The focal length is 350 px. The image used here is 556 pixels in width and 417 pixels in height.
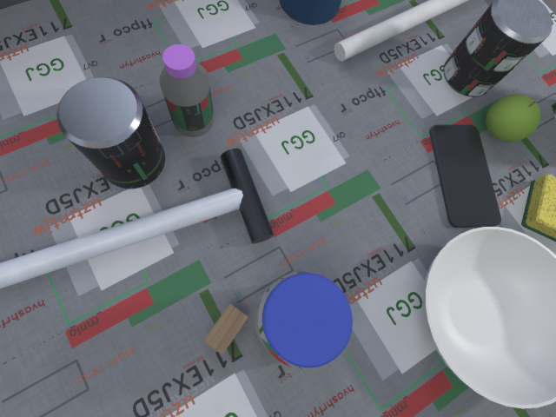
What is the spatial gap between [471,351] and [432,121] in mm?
291

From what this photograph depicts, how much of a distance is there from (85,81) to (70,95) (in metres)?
0.02

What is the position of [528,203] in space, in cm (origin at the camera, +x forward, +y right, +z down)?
(44.8, 32.1, -0.6)

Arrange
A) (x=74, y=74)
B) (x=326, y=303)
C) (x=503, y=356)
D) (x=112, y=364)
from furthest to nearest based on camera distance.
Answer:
(x=74, y=74) → (x=503, y=356) → (x=112, y=364) → (x=326, y=303)

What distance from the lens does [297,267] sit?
400mm

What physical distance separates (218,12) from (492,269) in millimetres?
493

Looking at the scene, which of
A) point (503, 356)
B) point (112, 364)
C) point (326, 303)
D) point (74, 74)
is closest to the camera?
point (326, 303)

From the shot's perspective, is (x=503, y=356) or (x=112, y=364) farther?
(x=503, y=356)

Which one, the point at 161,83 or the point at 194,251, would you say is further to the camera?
the point at 194,251

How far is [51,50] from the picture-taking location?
451 mm

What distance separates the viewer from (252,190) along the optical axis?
395 mm

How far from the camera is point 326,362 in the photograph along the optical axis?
0.27 m

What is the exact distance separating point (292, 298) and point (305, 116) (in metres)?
0.26

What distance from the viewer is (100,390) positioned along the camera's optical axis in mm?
344

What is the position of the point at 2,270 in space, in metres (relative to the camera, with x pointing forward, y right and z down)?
(0.344, -0.271, 0.061)

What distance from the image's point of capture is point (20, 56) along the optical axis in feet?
1.46

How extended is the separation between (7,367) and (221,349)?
0.686 ft

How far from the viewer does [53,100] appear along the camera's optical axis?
1.413 feet

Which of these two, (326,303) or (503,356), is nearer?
(326,303)

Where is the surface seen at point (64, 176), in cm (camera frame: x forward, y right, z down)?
(40.4, -24.6, -3.7)

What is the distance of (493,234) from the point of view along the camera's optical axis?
1.282 feet

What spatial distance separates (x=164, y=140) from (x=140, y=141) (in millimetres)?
100

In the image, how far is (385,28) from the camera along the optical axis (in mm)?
486
